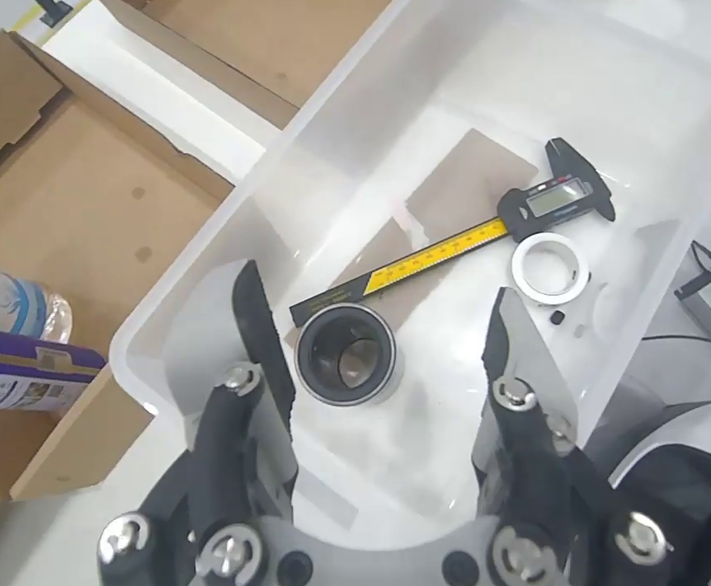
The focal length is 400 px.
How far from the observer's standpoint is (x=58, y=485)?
23.2 cm

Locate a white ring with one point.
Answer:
(548, 268)

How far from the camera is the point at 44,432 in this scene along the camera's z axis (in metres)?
0.271

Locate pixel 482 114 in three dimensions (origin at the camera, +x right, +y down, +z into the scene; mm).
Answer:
(99, -141, 302)

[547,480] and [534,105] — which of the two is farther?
[534,105]

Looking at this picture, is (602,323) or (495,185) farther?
(495,185)

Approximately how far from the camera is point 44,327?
0.275 meters

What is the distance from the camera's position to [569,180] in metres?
0.260

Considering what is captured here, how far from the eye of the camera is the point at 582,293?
252 millimetres

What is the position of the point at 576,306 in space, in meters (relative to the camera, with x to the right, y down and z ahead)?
(0.145, 0.009, 0.250)

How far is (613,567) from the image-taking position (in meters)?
0.061

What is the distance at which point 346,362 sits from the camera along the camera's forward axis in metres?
0.245

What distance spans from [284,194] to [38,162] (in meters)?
0.289

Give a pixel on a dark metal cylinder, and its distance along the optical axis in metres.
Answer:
(348, 354), 0.246 metres

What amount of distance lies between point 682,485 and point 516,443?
750mm

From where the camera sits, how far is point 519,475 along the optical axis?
0.072m

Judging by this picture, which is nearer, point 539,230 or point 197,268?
point 197,268

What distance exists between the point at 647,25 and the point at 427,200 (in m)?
0.250

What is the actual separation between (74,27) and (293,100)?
0.285 metres
